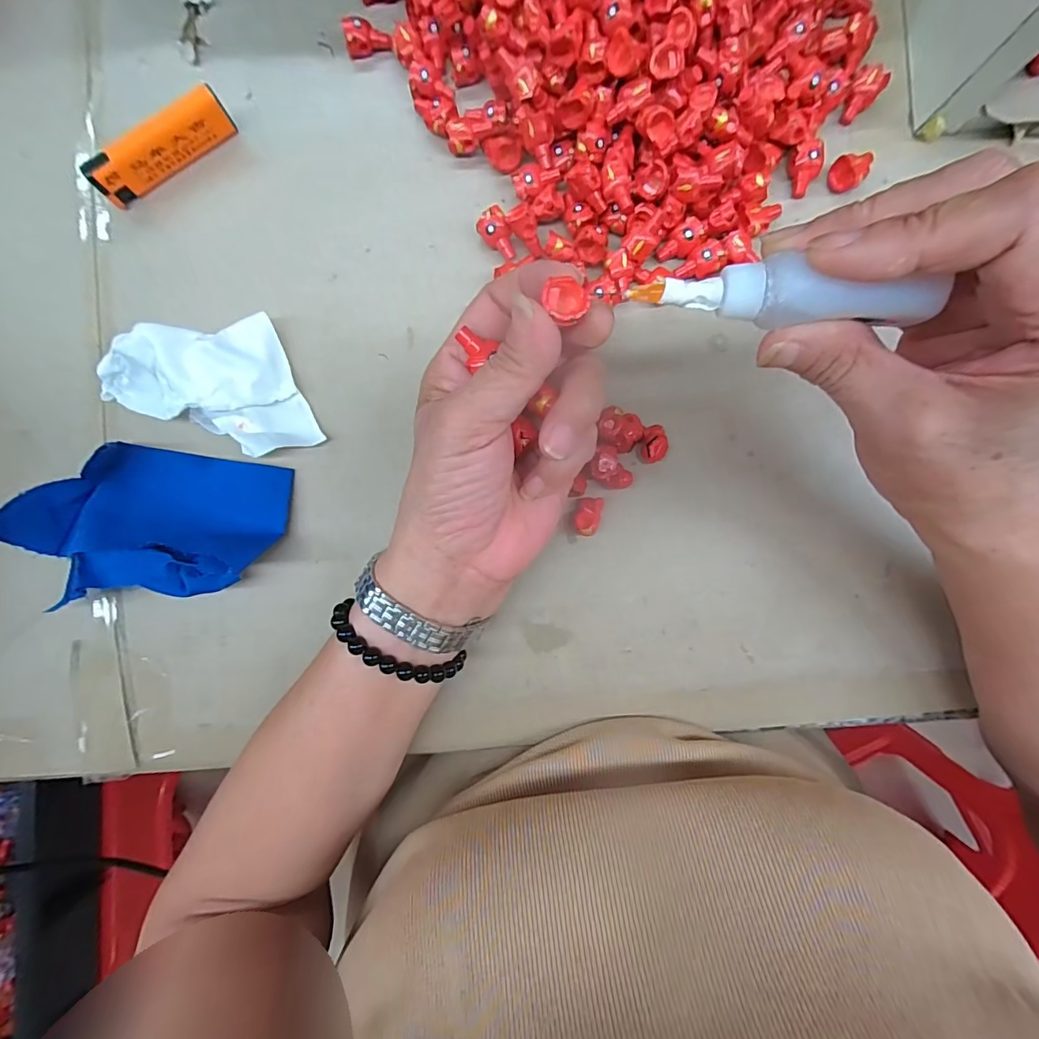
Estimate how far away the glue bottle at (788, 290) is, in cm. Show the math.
Edges: (625, 296), (953, 281)
Physical span ≈ 10.3 cm
Apparent span = √((953 − 625)² + (296 − 281)²) = 328 px
Focal length ≈ 480 px
Depth = focal length × physical span / apparent span = 480 × 10.3 / 328 = 15.1 cm
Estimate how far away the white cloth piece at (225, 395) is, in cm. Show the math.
Edges: (101, 398), (294, 380)
Physical span ≈ 10.2 cm
Apparent span = √((294 − 101)² + (398 − 380)²) = 194 px
Depth = focal length × physical span / apparent span = 480 × 10.2 / 194 = 25.2 cm
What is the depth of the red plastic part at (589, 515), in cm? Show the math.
Edges: (587, 497), (587, 537)
Physical span ≈ 2.1 cm
Apparent span = 537 − 497 = 40 px
Depth = focal length × physical span / apparent span = 480 × 2.1 / 40 = 25.2 cm
